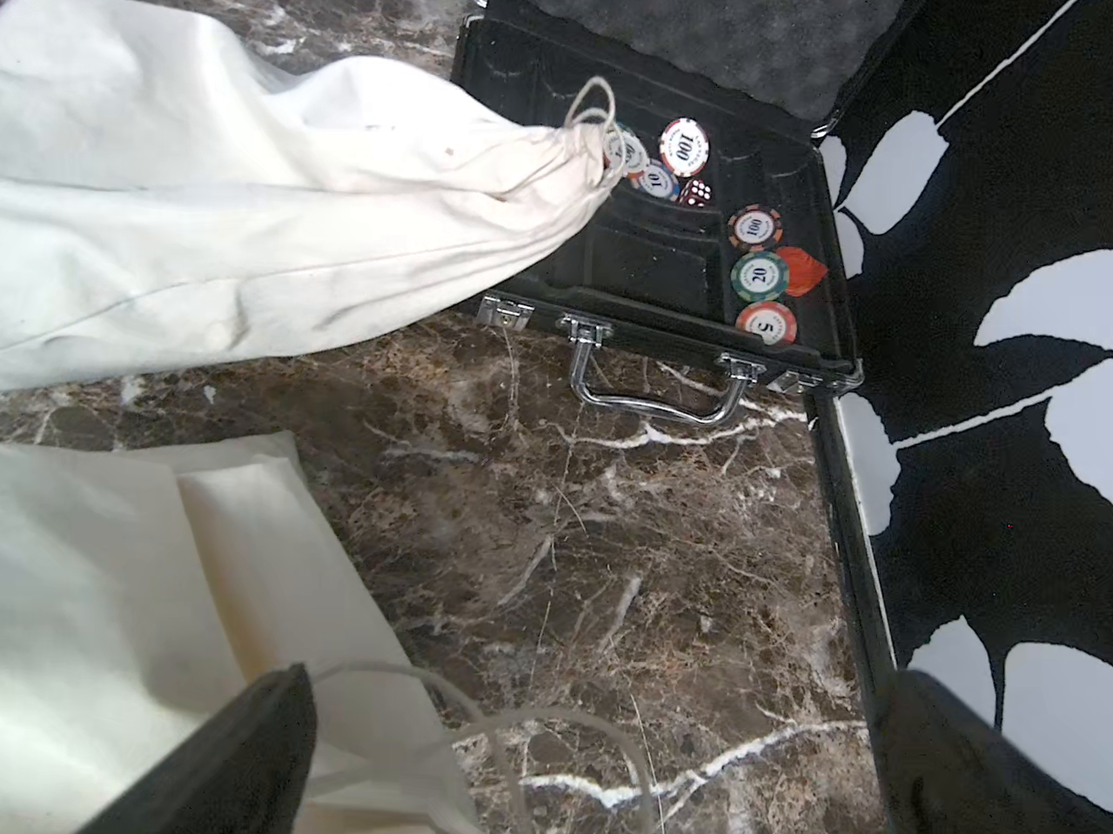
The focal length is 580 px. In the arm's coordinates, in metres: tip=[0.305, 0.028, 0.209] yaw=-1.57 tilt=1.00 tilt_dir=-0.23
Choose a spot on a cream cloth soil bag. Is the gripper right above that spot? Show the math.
Cream cloth soil bag: at (163, 206)
Where the gripper would land: (441, 699)
Gap right in the image ≈ -0.128 m
Gap up in the image ≈ 0.142 m
Image right, in the arm's axes = (cos(yaw), sin(yaw)) = (cos(-1.57), sin(-1.57)) = (0.001, -1.000)
Image up, in the arm's axes = (-sin(yaw), cos(yaw)) = (1.000, 0.001)
Move = gap right * image right + gap up * image up = -0.128 * (0.001, -1.000) + 0.142 * (1.000, 0.001) = (0.142, 0.128) m
Goal = tip + move = (0.305, 0.028) + (0.142, 0.128) = (0.447, 0.156) m
Length of the move = sqrt(0.142^2 + 0.128^2) = 0.191 m
Lined up (within 0.02 m)? 0.191 >= 0.02, so no
